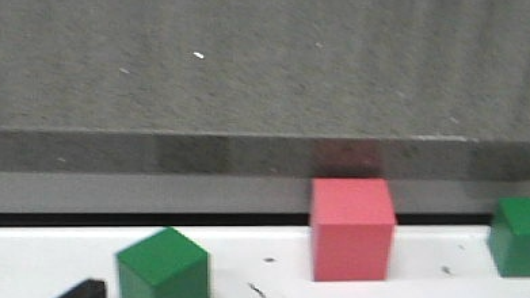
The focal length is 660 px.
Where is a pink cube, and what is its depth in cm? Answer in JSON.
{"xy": [350, 210], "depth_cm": 51.5}
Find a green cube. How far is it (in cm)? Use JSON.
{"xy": [164, 274], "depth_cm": 46.0}
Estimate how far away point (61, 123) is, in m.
0.527
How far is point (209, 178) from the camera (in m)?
0.558
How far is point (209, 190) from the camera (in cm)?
56.6
